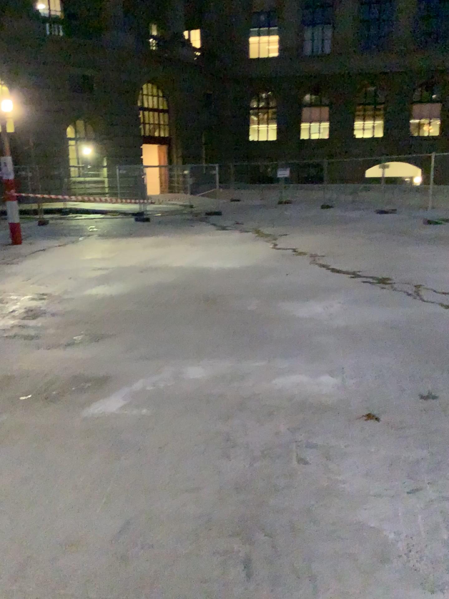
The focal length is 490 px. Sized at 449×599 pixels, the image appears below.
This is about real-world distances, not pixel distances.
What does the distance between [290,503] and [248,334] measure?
251 centimetres

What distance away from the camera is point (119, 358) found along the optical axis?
163 inches

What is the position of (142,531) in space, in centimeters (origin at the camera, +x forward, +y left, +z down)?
(208, 34, 100)

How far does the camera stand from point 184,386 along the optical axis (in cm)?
359

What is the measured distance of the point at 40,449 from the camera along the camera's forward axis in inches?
108

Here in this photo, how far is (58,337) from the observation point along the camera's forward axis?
4656 millimetres

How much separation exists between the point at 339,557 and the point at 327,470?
590 millimetres

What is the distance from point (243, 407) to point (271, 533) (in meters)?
1.21

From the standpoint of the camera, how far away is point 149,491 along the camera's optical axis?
7.72 ft

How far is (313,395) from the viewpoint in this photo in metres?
3.41

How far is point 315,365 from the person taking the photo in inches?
156

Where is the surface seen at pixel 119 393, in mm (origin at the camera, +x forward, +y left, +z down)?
(3473, 732, 703)

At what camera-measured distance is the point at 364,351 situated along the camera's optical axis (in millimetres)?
4262

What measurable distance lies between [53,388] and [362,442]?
7.05ft

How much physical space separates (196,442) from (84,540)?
90 cm

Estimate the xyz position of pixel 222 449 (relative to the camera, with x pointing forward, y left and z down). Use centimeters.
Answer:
(272, 1, 86)

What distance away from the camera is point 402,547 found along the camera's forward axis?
1.98m

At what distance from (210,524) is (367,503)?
2.37ft
